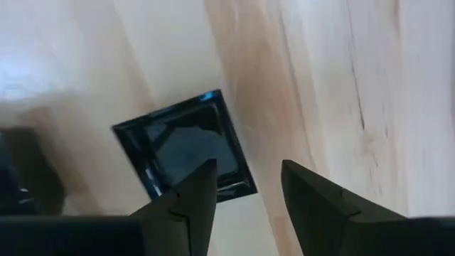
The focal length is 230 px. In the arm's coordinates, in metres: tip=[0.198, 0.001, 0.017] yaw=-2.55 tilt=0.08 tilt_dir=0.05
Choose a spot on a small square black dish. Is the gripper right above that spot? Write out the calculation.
Small square black dish: pixel (182, 135)
Going straight down, the gripper lands at: (249, 146)
Error right in the image: about -0.035 m
Error up in the image: about 0.012 m
Image right, in the arm's axes = (cos(yaw), sin(yaw)) = (cos(-2.55), sin(-2.55)) = (-0.830, -0.558)
Image up, in the arm's axes = (-sin(yaw), cos(yaw)) = (0.558, -0.830)
Move = error right * image right + error up * image up = -0.035 * (-0.830, -0.558) + 0.012 * (0.558, -0.830) = (0.036, 0.010) m
Target = tip + move = (0.198, 0.001) + (0.036, 0.010) = (0.234, 0.011) m
Length of the move = sqrt(0.036^2 + 0.010^2) = 0.037 m
Lined up (within 0.02 m)? 0.037 >= 0.02, so no
